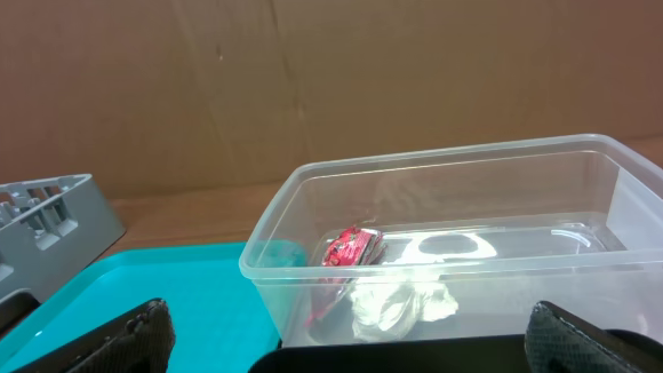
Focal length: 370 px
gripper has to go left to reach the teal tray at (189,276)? yes
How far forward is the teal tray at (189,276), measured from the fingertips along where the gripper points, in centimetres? 28.4
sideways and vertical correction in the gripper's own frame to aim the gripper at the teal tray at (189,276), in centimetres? left 19.2, down 21.4
